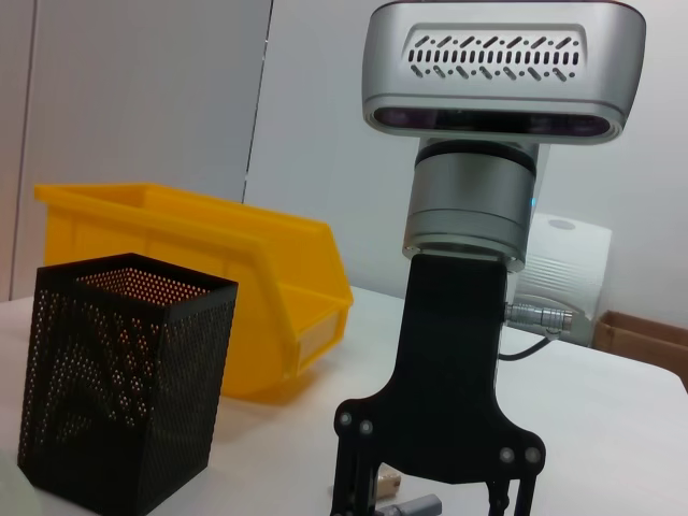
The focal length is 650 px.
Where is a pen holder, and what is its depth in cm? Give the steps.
Position in the image: (117, 393)
Edge pixels: (26, 370), (218, 400)
Apparent size = √((218 - 26)² + (400 - 370)²) = 194 px
Physical size ≈ 9.9 cm
Distance from the camera = focal length × physical size / apparent size = 650 × 9.9 / 194 = 33.2 cm
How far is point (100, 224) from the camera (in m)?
0.475
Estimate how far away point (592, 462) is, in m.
0.484
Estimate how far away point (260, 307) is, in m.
0.445
